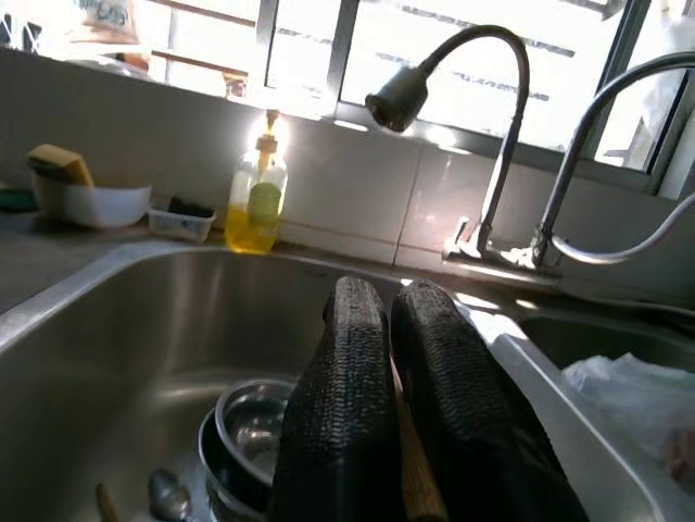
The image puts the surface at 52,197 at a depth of 52.4 cm.
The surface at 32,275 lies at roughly 39.5 cm from the camera.
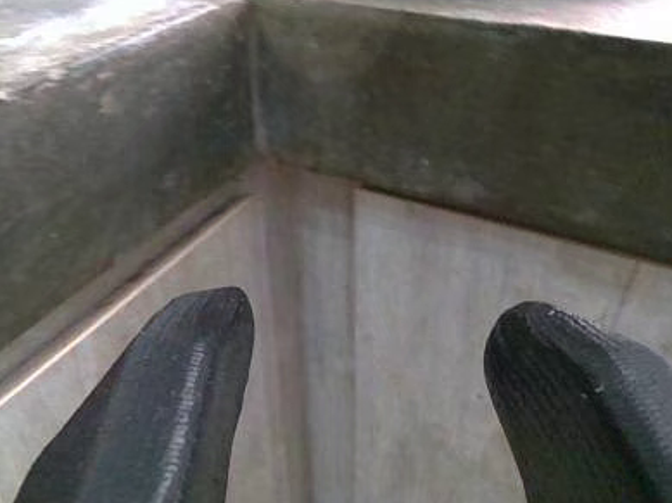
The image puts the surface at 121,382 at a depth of 7.2 cm.
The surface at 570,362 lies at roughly 7.9 cm from the camera.
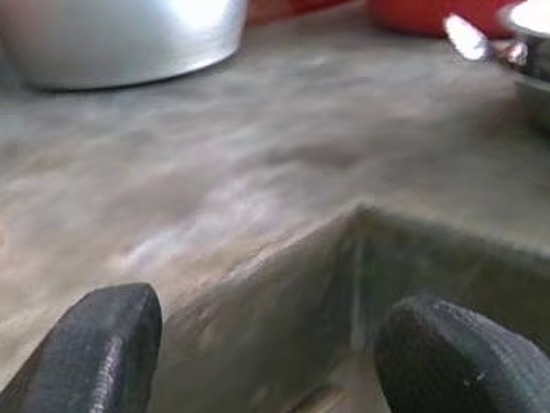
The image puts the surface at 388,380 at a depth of 9.7 cm.
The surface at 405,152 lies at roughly 31.1 cm from the camera.
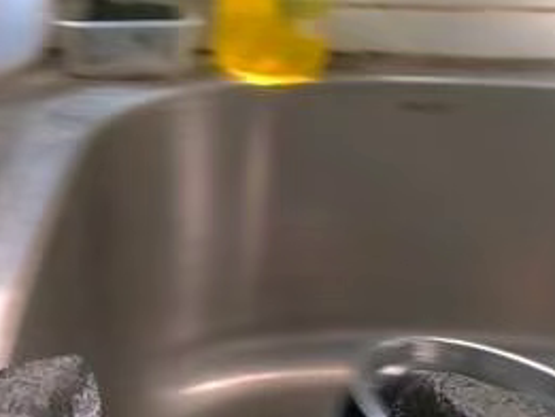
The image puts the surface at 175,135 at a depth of 50.1 cm.
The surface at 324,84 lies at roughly 56.2 cm from the camera.
